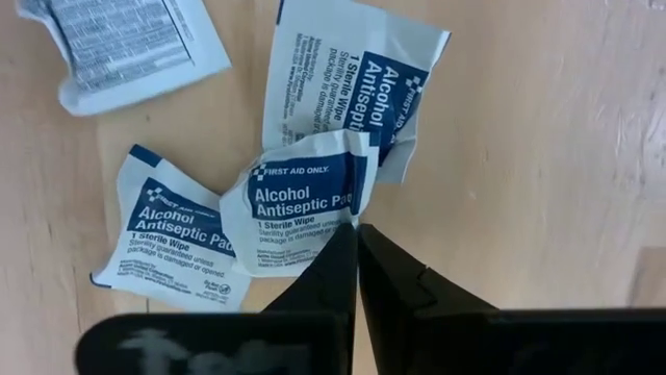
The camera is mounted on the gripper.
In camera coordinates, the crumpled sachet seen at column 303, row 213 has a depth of 10.0 cm.
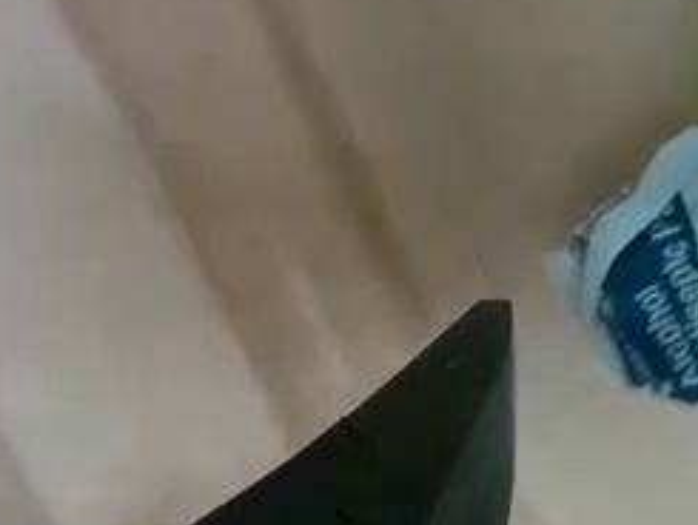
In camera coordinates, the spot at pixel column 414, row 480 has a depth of 6.7 cm.
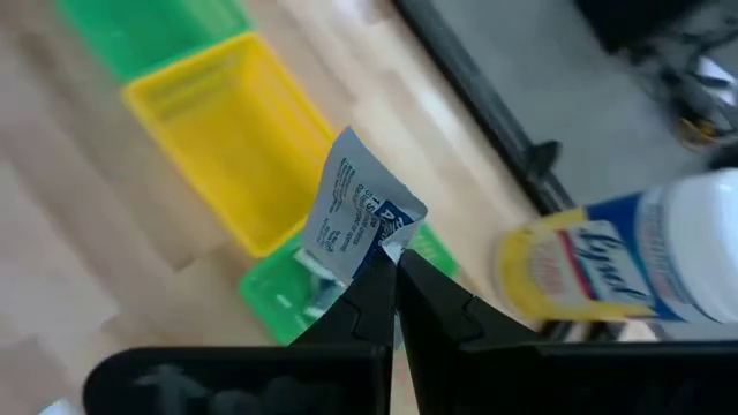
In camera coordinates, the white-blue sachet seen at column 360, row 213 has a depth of 13.0 cm.
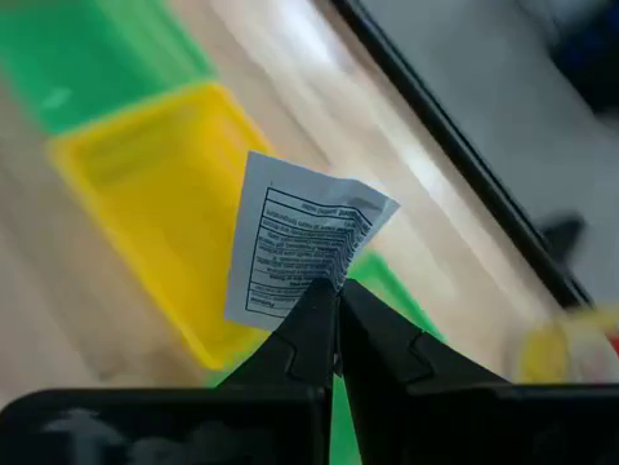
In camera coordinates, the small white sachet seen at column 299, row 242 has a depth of 10.6 cm.
